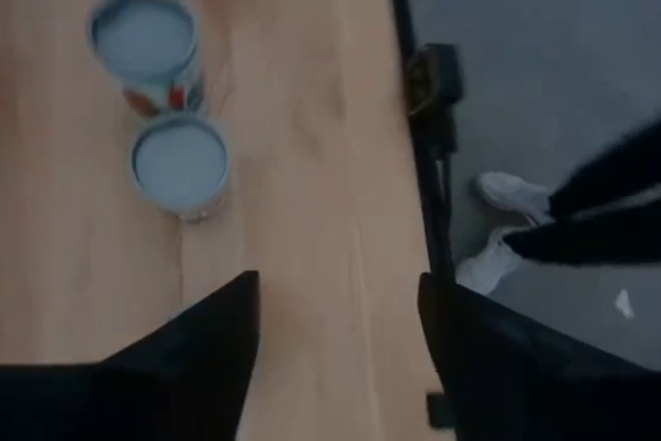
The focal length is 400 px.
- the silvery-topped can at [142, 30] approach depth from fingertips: 0.175 metres
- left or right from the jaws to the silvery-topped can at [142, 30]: left
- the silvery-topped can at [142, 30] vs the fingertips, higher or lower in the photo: higher
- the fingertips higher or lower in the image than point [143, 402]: higher
